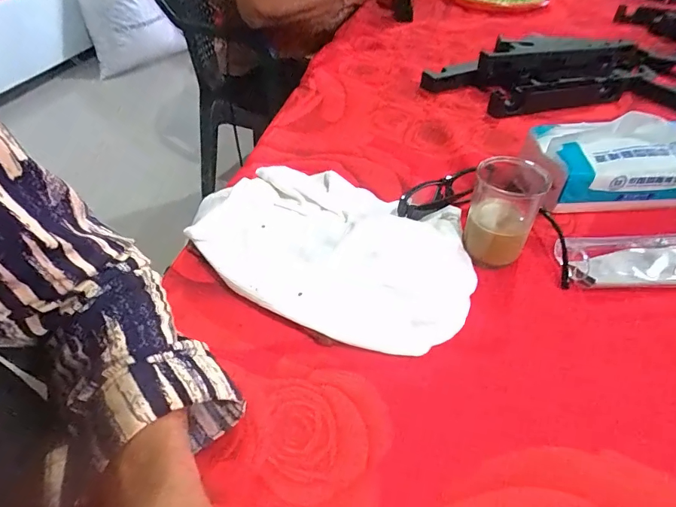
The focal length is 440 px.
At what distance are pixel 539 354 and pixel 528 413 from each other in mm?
48

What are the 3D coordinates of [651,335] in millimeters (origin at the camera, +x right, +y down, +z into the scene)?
(222, 58, 308)

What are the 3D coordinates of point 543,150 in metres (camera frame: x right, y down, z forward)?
(0.196, -0.099, 0.415)

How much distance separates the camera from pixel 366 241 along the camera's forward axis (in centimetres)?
34.3

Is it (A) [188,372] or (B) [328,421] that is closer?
(A) [188,372]

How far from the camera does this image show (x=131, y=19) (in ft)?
5.726

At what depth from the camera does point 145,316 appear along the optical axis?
0.271 meters

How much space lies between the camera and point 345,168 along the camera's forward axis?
49.5cm

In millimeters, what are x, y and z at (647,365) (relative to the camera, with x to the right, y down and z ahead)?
(206, 75, 291)

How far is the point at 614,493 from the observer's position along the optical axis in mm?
237

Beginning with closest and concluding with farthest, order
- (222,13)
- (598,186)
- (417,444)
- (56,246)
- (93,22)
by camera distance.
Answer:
(56,246), (417,444), (598,186), (222,13), (93,22)

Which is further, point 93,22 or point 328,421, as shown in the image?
point 93,22

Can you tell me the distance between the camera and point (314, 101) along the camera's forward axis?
613mm

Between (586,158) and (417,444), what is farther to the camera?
(586,158)

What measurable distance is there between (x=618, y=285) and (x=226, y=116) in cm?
88.6

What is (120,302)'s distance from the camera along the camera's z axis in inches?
10.71

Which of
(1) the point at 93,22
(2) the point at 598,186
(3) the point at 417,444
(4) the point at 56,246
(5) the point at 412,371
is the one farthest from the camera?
(1) the point at 93,22

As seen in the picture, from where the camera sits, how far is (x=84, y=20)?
1.791 m

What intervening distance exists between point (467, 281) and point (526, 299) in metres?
0.049

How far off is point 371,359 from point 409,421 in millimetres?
48

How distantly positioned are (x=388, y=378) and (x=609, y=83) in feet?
1.738

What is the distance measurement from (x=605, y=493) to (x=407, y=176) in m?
0.328

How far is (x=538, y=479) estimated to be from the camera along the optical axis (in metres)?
0.245
